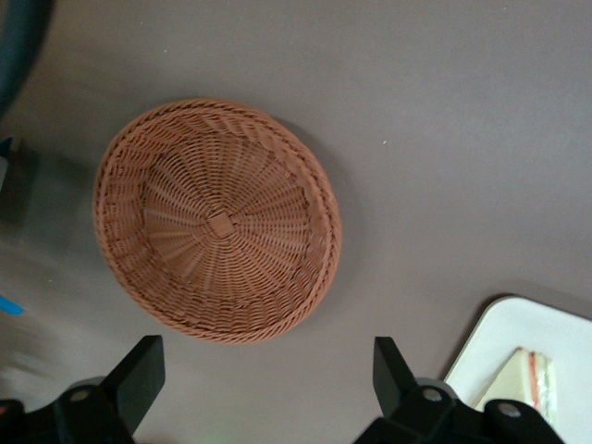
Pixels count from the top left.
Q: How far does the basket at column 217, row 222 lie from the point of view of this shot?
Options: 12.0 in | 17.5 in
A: 17.5 in
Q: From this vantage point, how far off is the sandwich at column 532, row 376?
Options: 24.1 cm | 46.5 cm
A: 46.5 cm
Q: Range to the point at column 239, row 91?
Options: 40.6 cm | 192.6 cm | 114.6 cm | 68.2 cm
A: 40.6 cm
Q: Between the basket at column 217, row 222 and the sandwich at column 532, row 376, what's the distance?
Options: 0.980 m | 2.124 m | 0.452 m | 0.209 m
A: 0.452 m
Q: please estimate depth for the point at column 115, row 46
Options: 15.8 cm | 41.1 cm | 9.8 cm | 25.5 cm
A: 41.1 cm
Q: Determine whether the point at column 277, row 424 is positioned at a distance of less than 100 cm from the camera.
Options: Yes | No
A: Yes
